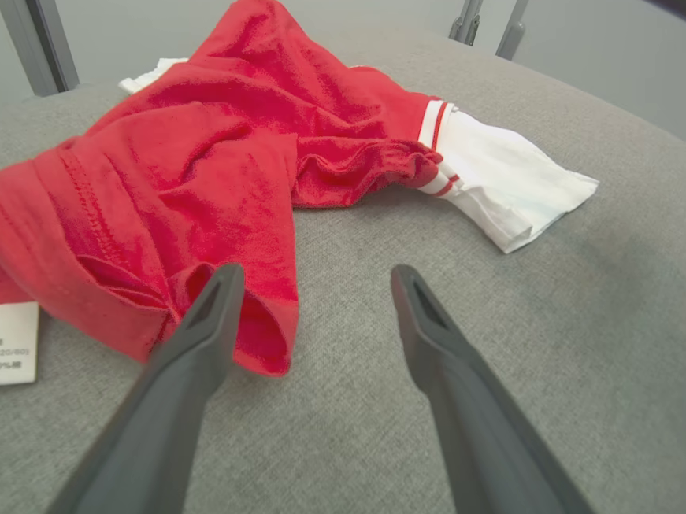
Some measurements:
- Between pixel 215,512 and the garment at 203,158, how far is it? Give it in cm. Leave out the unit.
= 14.7
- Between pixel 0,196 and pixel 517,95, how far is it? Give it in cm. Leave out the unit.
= 41.7
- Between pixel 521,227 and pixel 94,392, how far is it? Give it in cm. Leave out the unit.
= 21.9
